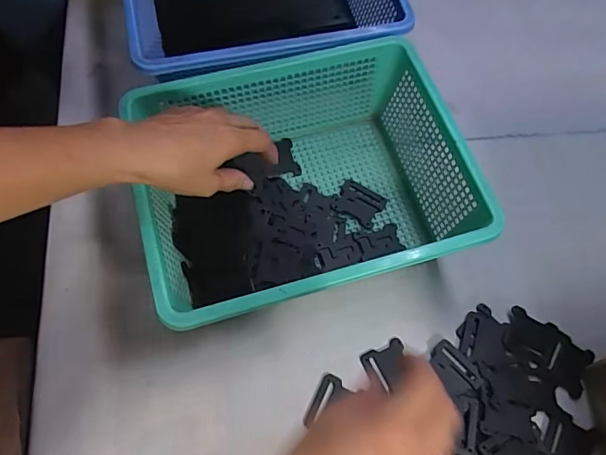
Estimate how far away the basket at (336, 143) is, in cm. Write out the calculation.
Opposite edges: (138, 225), (462, 135)
Real span ≈ 33.2 cm
Apparent span = √((462 − 138)² + (225 − 135)²) = 336 px
Focal length ≈ 470 px
Distance = focal length × real span ÷ apparent span = 470 × 33.2 ÷ 336 = 46.4 cm
